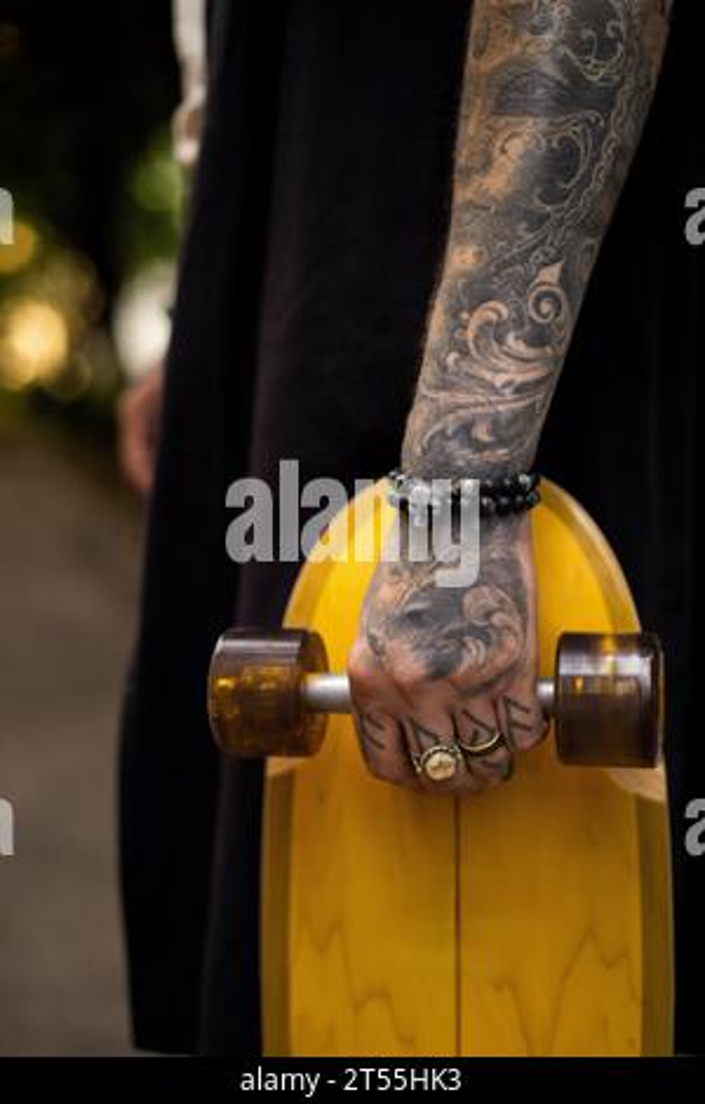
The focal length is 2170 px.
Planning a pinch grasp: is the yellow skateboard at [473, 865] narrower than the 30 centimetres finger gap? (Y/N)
Y
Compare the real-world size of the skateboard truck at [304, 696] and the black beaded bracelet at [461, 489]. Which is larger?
the skateboard truck
